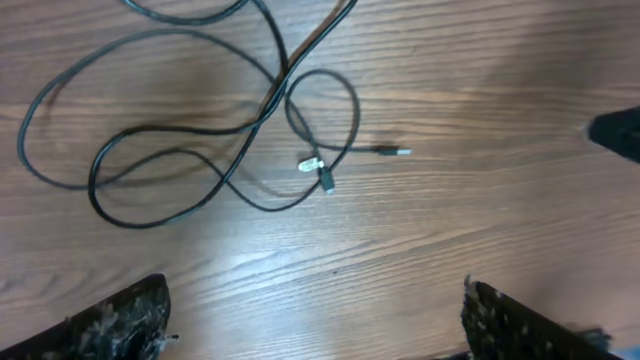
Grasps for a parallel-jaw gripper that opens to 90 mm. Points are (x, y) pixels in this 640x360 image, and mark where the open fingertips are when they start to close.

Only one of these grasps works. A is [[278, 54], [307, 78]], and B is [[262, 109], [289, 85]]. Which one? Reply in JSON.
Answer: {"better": "A", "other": "too_narrow"}

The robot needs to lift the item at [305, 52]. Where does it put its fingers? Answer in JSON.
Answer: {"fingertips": [[271, 47], [312, 86]]}

